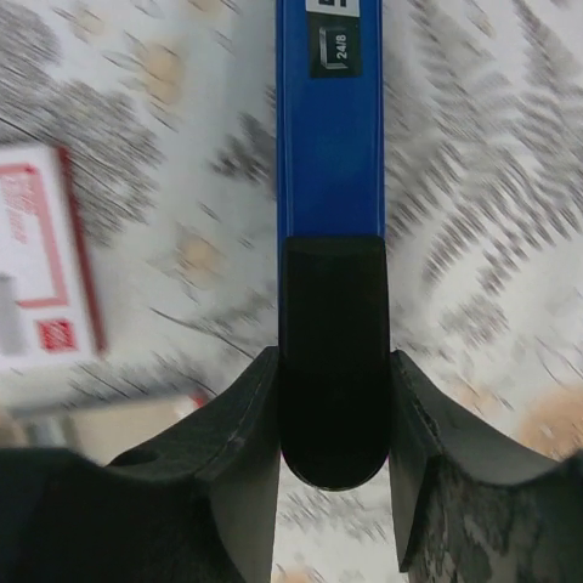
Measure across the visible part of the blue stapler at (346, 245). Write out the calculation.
Physical span ≈ 2.6 cm
Edges: (279, 245), (384, 245)
Apparent span = 384 − 279 = 105 px
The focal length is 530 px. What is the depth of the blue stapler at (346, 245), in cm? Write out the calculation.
Distance = focal length × physical span / apparent span = 530 × 2.6 / 105 = 13.1 cm
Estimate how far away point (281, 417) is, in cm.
12.9
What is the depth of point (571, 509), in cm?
4.2
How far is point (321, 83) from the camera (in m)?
0.129
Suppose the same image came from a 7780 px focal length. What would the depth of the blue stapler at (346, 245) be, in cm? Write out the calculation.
Distance = focal length × physical span / apparent span = 7780 × 2.6 / 105 = 192.6 cm
